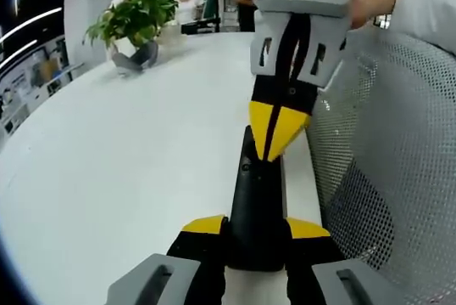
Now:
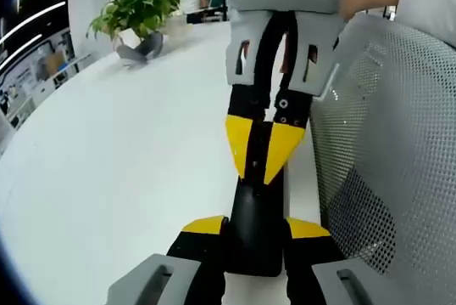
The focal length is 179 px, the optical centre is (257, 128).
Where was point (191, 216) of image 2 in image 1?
[191, 216]
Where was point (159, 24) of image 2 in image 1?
[154, 33]
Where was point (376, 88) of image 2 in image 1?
[368, 91]
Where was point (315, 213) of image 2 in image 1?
[315, 213]
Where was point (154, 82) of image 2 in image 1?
[151, 91]
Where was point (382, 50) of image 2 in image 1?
[373, 56]
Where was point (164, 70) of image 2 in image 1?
[159, 80]
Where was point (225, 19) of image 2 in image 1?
[217, 30]
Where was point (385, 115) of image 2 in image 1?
[377, 116]
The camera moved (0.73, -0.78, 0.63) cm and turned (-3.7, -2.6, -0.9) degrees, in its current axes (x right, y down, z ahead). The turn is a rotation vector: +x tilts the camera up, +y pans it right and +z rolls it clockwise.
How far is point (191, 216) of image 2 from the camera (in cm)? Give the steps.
In image 1: (191, 216)
Lens distortion: too large to triangulate
Estimated depth ≈ 12.6 cm
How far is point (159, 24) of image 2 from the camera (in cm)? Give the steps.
In image 1: (154, 33)
Lens distortion: too large to triangulate
Estimated depth ≈ 47.4 cm
